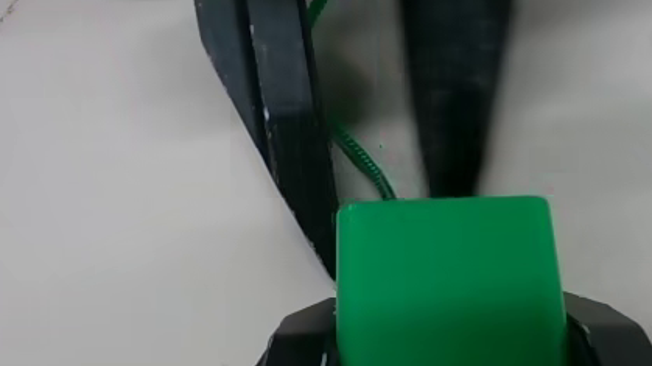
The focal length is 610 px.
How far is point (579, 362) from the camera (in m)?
0.072
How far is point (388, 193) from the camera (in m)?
0.110
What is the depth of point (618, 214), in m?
0.109
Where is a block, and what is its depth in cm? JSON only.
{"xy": [450, 292], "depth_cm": 7.6}
